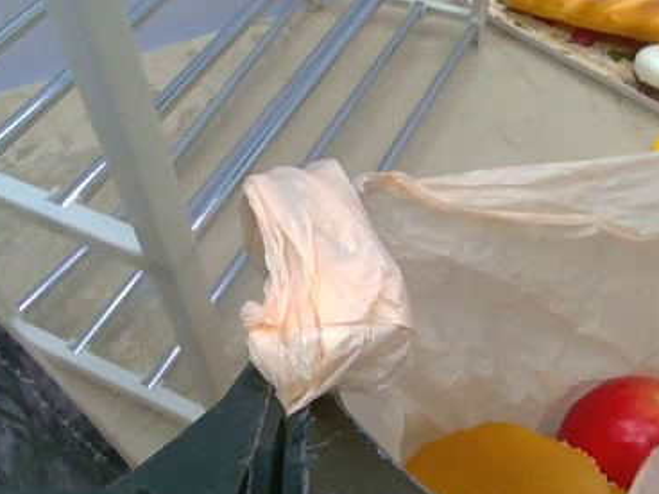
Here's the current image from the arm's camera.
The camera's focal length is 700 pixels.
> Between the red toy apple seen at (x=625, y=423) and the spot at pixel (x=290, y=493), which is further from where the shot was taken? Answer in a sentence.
Checking the spot at pixel (x=290, y=493) against the red toy apple seen at (x=625, y=423), the farther from the camera turns out to be the red toy apple seen at (x=625, y=423).
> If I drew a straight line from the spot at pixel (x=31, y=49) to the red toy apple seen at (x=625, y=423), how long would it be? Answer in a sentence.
The real-world distance between the spot at pixel (x=31, y=49) and the red toy apple seen at (x=625, y=423) is approximately 59.2 cm.
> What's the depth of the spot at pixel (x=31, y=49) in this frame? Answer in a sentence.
The spot at pixel (x=31, y=49) sits 64.5 cm from the camera.
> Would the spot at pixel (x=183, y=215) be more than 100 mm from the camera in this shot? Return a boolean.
True
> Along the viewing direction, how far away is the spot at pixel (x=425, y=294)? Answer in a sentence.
From the viewpoint of this photo, the spot at pixel (x=425, y=294) is 29.6 cm away.
